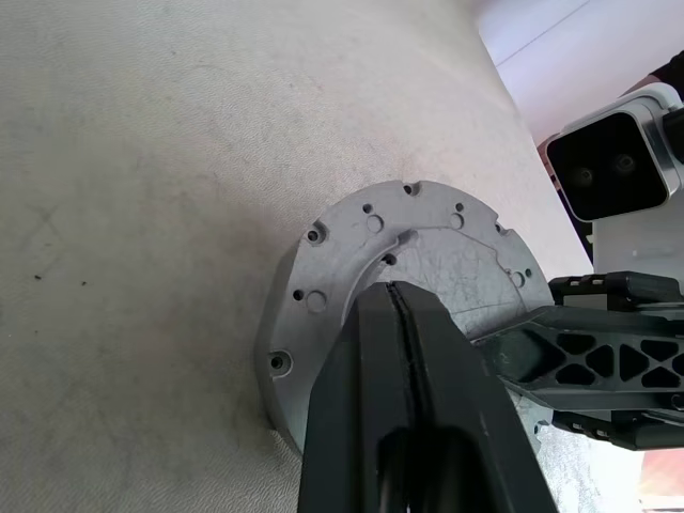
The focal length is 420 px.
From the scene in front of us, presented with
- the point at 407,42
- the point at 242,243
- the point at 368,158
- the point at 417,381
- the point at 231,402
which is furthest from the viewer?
the point at 407,42

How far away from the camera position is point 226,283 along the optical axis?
0.130 m

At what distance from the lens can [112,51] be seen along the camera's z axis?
0.136m

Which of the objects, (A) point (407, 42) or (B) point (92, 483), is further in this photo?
(A) point (407, 42)

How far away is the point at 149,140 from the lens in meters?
0.132

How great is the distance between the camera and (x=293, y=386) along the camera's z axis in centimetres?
10.4

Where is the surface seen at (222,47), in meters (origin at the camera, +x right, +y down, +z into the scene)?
(-0.049, -0.089, 0.176)

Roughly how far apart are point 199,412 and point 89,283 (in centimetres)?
4.3

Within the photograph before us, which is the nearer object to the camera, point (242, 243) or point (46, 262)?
point (46, 262)

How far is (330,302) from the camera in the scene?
4.38 inches

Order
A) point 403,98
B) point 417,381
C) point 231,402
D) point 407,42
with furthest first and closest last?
1. point 407,42
2. point 403,98
3. point 231,402
4. point 417,381

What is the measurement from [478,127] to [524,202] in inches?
3.35

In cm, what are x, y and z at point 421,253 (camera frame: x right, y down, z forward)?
(2.3, -0.2, 12.2)

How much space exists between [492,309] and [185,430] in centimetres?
9.1

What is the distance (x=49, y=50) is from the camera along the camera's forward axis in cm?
12.1

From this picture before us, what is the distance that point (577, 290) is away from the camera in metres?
0.150

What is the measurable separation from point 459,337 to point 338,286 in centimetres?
4.7

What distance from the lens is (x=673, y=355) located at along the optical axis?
0.387 ft

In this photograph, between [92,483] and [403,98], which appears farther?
[403,98]

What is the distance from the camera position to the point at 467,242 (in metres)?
0.129

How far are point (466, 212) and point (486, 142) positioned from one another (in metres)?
0.300

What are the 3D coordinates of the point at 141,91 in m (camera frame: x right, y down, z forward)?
(-0.065, -0.055, 0.138)

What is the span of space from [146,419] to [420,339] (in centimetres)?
7.3
